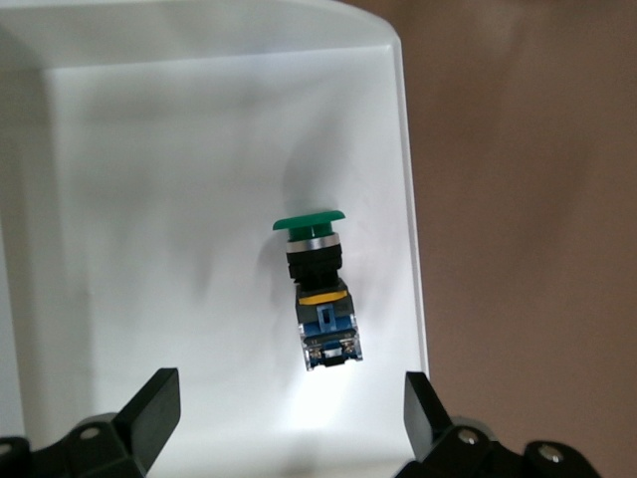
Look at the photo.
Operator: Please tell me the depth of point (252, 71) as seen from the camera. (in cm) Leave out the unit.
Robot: 23.2
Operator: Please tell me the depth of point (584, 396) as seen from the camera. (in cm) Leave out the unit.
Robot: 28.9
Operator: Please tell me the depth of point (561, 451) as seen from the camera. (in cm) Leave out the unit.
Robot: 9.5
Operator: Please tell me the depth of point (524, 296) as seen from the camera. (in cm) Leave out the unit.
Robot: 27.7
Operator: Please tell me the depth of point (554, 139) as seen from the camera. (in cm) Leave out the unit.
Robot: 26.7
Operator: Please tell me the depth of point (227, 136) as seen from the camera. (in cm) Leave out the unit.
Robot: 23.6
